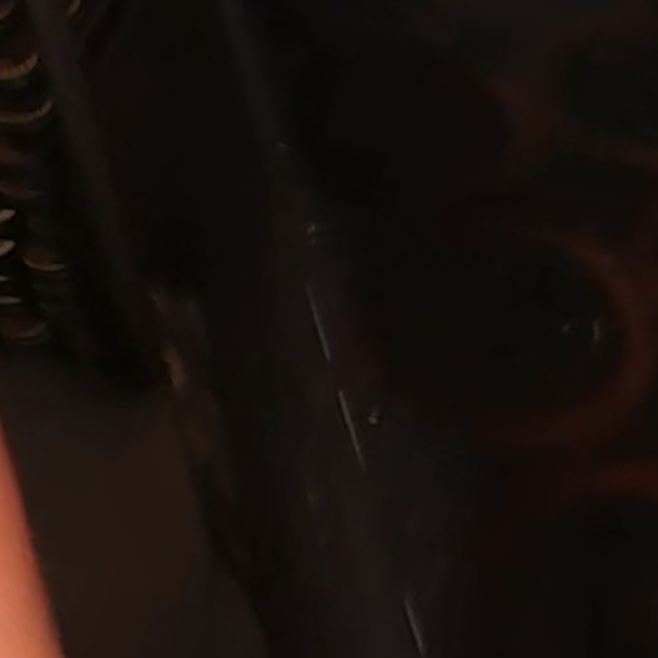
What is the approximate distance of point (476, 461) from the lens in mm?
263

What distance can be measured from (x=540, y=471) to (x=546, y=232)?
8.7 centimetres

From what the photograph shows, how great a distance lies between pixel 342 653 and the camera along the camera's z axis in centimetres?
32.3

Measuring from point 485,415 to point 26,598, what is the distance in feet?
0.646

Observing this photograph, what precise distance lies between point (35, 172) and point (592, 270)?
0.861m

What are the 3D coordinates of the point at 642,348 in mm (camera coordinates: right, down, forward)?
(93, 6, 277)

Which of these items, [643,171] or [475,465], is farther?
[643,171]

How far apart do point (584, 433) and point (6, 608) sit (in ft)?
0.729

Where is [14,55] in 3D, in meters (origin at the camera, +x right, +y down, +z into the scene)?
(-0.317, -0.276, 0.934)

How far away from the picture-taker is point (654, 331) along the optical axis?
27.9cm

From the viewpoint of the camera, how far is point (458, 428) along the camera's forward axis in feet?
0.870

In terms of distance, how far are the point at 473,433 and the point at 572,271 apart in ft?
0.217

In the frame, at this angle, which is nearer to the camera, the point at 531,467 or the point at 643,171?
the point at 531,467

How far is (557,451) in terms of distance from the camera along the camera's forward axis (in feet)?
0.846

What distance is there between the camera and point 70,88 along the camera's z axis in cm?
95.8

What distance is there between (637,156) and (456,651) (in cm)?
18.2

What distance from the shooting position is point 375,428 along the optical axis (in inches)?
10.49

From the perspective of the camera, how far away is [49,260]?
46.64 inches

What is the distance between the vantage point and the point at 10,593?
0.357 metres

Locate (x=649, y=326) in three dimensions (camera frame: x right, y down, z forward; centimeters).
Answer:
(9.7, -0.1, 28.1)
